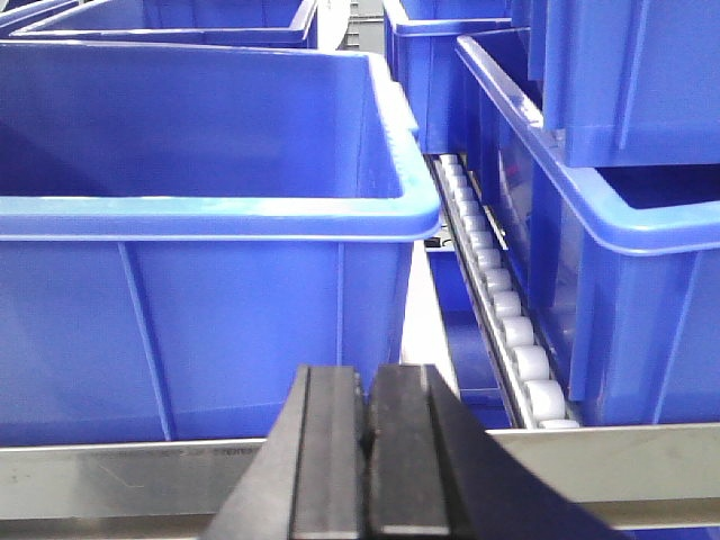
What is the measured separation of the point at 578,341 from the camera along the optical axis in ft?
1.126

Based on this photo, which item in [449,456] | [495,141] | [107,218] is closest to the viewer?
[449,456]

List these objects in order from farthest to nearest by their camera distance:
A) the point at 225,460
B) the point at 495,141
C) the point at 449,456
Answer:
the point at 495,141, the point at 225,460, the point at 449,456

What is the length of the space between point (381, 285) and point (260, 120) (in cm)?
33.6

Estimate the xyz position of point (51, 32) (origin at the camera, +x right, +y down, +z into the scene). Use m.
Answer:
(-0.363, -0.260, 0.665)

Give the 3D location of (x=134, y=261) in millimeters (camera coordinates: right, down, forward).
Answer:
(-106, 5, 265)

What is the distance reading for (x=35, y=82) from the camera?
0.542 meters

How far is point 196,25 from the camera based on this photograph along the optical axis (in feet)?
3.461

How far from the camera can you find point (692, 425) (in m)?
0.326

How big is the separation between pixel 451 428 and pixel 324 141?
505mm

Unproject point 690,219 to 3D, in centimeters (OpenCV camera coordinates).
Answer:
(14.9, -1.4, 25.5)

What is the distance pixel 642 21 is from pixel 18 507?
43.7cm

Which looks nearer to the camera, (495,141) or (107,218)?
(107,218)

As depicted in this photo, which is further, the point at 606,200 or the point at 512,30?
the point at 512,30

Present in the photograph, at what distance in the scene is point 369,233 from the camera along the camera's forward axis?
0.258 m

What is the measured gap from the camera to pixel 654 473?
0.335 meters

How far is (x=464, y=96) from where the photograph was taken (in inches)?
28.02

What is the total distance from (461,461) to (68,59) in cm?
57.6

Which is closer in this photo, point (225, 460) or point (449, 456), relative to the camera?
point (449, 456)

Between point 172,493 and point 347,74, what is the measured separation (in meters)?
0.389

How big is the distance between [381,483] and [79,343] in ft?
0.855

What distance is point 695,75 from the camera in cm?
28.4

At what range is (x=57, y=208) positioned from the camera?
24.7 cm
